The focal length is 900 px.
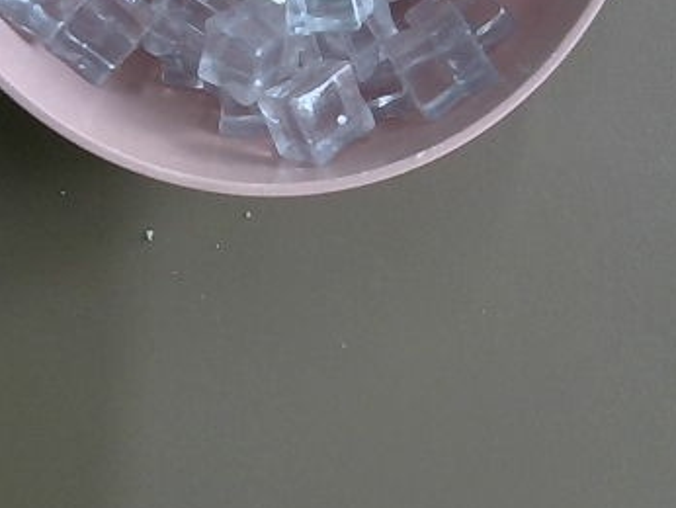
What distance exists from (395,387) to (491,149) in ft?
0.324

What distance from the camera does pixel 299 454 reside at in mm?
357

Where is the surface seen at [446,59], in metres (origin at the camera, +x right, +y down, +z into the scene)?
(0.031, -0.056, 0.256)

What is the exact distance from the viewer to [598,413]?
0.362 m

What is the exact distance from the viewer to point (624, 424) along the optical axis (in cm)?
36.3

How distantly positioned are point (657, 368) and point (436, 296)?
92mm

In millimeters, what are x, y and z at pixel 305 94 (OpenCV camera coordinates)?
(-9, -45, 251)

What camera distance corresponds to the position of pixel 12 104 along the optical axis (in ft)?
1.067

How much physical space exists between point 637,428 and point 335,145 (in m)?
0.188

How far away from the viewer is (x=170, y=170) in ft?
0.773

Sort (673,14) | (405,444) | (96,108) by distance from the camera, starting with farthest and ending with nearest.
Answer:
(405,444)
(673,14)
(96,108)

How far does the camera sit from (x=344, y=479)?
361mm

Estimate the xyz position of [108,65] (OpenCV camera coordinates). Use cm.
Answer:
(-6.9, -5.7, 26.8)

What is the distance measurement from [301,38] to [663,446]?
227 mm

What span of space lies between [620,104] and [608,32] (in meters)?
0.027

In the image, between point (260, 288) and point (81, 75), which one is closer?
point (81, 75)

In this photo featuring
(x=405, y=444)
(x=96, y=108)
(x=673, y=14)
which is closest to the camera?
(x=96, y=108)

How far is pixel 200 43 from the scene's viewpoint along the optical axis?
26.4 centimetres

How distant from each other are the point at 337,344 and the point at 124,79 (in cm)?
13.3

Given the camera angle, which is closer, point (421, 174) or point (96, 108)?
point (96, 108)

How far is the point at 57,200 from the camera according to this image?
1.092ft

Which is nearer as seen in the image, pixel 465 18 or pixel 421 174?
pixel 465 18

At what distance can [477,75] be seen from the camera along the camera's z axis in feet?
0.833
